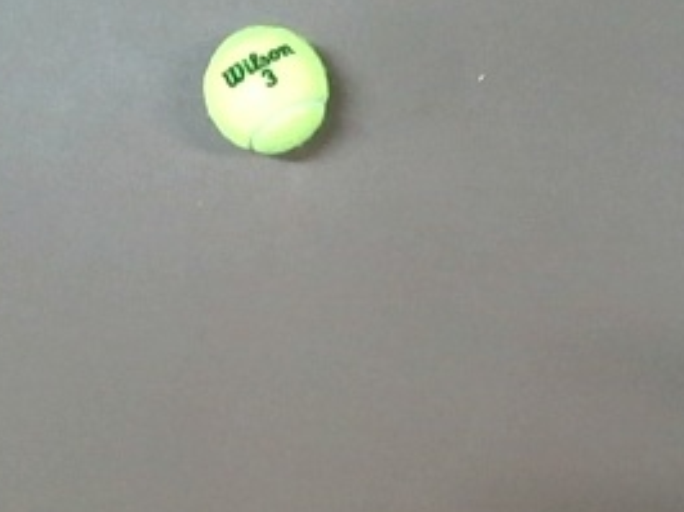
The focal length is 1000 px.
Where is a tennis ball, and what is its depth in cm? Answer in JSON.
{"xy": [266, 75], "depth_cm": 53.2}
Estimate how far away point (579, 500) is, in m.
0.636
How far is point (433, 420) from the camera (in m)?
0.629
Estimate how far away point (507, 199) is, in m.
0.598
